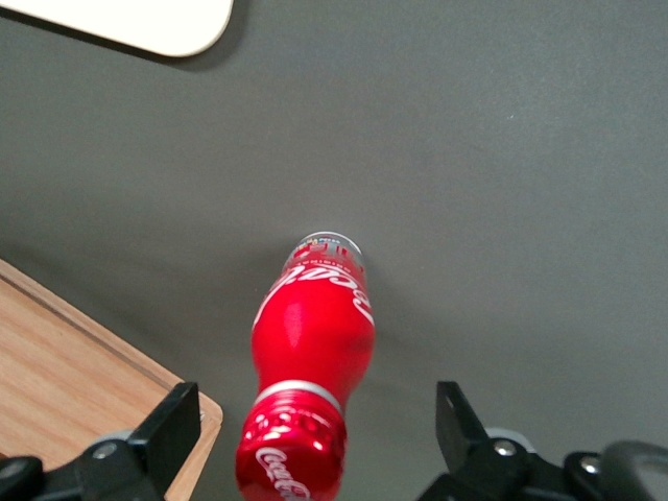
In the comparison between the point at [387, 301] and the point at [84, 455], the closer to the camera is the point at [84, 455].
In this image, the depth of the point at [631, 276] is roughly 11.1 inches.
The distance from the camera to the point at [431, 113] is 10.0 inches.
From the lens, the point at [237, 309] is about 11.2 inches away.
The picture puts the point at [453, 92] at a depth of 9.9 inches.
